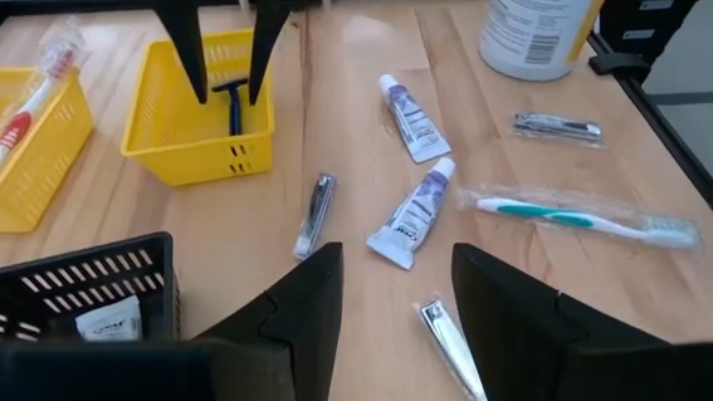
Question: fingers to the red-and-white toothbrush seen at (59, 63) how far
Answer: 14.8 inches.

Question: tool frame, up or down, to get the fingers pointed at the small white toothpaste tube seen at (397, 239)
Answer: Down.

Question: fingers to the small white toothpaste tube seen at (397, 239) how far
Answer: 7.5 inches.

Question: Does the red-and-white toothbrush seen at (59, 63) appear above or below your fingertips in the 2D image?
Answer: Above.

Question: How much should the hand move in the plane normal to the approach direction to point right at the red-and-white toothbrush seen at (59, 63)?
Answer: 10.5 inches to the left and 1.7 inches up.

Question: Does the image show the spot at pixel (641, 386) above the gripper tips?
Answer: No.

